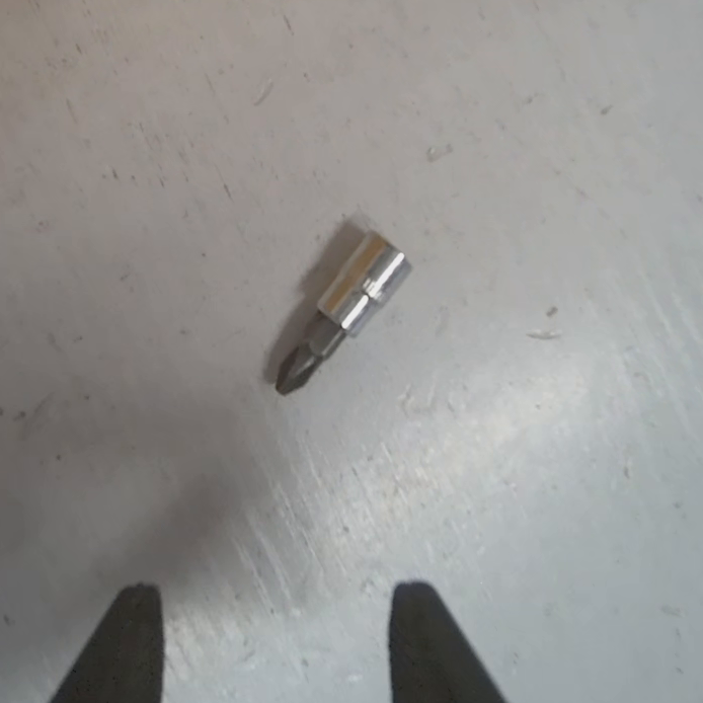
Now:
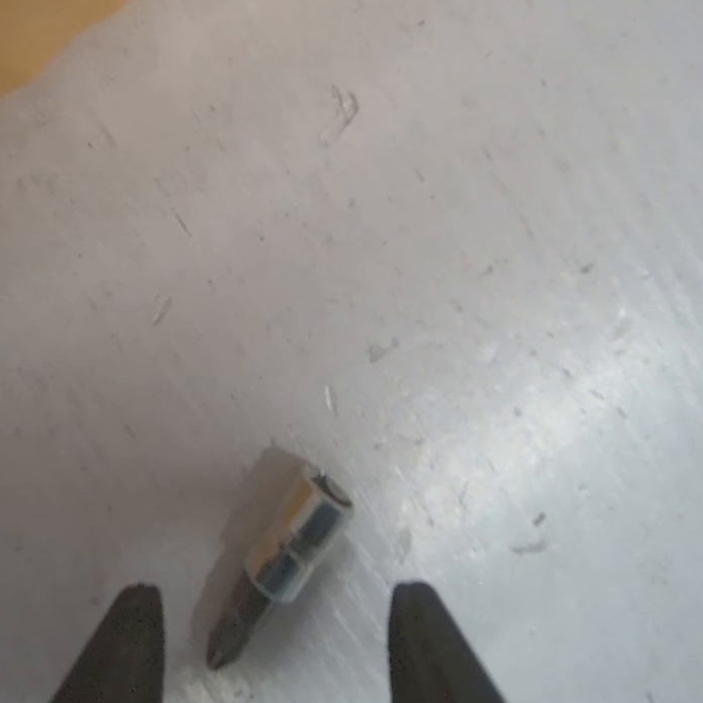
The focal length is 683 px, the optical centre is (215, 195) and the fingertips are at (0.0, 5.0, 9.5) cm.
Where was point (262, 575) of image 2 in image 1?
[335, 309]
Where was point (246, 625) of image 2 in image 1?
[317, 353]
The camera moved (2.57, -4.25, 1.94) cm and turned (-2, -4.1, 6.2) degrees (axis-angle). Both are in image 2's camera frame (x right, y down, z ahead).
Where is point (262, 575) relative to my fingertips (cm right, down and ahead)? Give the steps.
Same point in image 1: (335, 309)
Lens distortion: small
With the camera's turn undone = (335, 309) rotated by (2, 4.1, -6.2) degrees = (396, 270)
Parallax in y = 270 - 575 = -305 px
Pixels from centre = 270 - 195 = 75 px
Depth = (focal length * move down - pixels from centre * move ahead) / parallax = (683 * (-4.25) - 75 * 1.94) / (-305) = (-2902.75 - 145.5) / (-305) = -3048.25 / (-305) = 10.0 cm
Right of the camera: about 0.7 cm
Down from the camera: about 5.2 cm
Offset = (right, down, depth) - fingertips = (0.7, 5.2, 10.0) - (0.0, 5.0, 9.5) = (0.7, 0.2, 0.5) cm
If I closed now, would that point be between the fingertips? yes
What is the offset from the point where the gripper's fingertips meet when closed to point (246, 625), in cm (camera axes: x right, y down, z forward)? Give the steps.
Same point in image 1: (317, 353)
Lens distortion: small
With the camera's turn undone = (317, 353) rotated by (2, 4.1, -6.2) degrees = (382, 316)
Parallax in y = 316 - 625 = -309 px
Pixels from centre = 316 - 195 = 121 px
Depth = (focal length * move down - pixels from centre * move ahead) / parallax = (683 * (-4.25) - 121 * 1.94) / (-309) = (-2902.75 - 234.74) / (-309) = -3137.49 / (-309) = 10.2 cm
Right of the camera: about 0.4 cm
Down from the camera: about 6.0 cm
Offset = (right, down, depth) - fingertips = (0.4, 6.0, 10.2) - (0.0, 5.0, 9.5) = (0.4, 1.0, 0.7) cm
If I closed now, would that point be between the fingertips? maybe
